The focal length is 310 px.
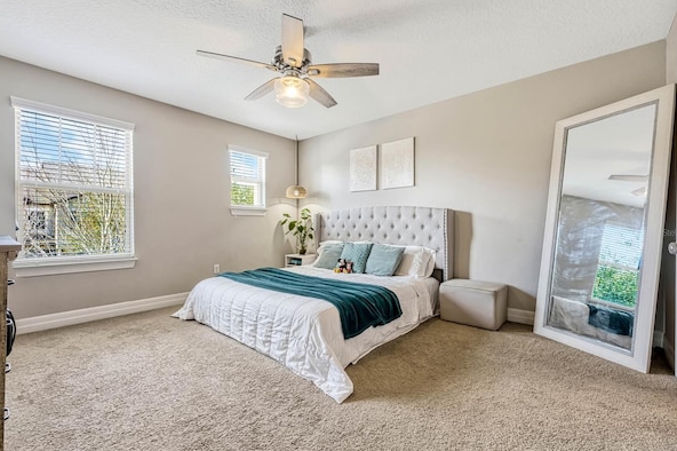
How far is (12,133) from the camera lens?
2999mm

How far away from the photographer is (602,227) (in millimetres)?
2726

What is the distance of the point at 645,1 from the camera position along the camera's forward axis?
2245 millimetres

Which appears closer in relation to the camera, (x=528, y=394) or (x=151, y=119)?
(x=528, y=394)

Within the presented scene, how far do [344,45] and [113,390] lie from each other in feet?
10.4

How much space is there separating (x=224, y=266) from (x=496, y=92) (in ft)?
14.0

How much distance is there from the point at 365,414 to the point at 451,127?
11.2 ft

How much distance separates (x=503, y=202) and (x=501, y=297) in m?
1.07

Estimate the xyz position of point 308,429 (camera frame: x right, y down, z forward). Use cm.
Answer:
(-17, 113, 168)

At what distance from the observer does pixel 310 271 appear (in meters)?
3.98

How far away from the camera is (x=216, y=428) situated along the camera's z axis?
66.7 inches

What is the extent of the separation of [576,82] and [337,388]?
3584 mm

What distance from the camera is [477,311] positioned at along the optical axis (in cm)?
324

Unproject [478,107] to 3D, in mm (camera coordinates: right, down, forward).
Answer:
(1658, -1397, 3717)

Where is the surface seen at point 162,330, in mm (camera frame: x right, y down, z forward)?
(-1810, 1081, 3170)

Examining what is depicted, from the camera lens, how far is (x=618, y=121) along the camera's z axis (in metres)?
2.70

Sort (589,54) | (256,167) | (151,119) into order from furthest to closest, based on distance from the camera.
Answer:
(256,167), (151,119), (589,54)

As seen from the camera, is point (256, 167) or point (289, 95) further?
point (256, 167)

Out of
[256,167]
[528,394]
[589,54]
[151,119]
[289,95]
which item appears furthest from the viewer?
[256,167]

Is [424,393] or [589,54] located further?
[589,54]

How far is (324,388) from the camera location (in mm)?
2072

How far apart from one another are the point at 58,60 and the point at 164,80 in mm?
883

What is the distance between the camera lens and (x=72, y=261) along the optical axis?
3.32 metres
